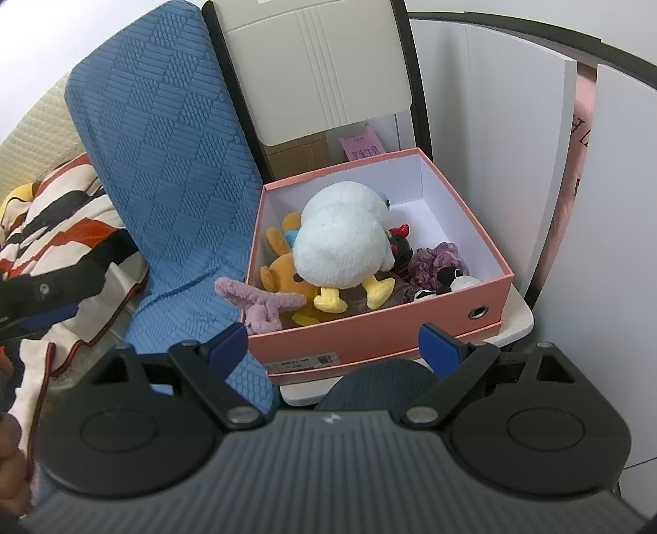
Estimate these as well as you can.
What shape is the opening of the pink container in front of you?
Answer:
Roughly rectangular
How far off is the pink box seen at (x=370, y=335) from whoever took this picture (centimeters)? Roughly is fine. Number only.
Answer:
31
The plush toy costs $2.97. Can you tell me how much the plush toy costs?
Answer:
The plush toy costs $2.97.
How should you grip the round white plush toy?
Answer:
Squeeze gently around its soft body
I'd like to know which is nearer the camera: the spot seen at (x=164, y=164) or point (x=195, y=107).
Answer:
point (x=195, y=107)
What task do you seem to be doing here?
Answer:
I seem to be putting plush toys into a box or taking them out.
